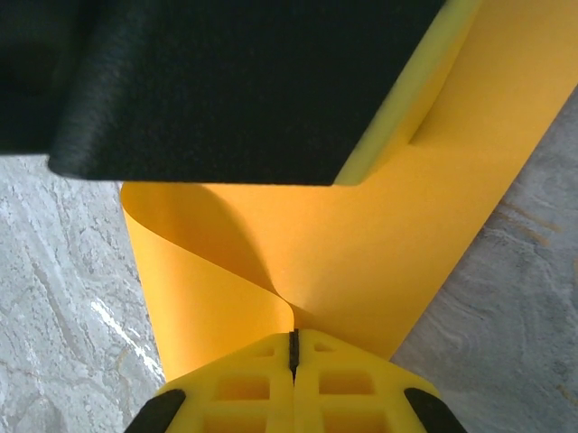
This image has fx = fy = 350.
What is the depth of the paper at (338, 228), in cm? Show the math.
True size ≈ 12.2 cm
Edge pixels: (153, 323), (553, 119)
Size in pixels = sqrt((553 - 153)^2 + (323 - 119)^2) = 449 px
Distance = focal length * true size / size in pixels = 350 * 12.2 / 449 = 9.5 cm
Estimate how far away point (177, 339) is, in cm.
11.0
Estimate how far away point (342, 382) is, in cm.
7.2
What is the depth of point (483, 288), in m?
0.081
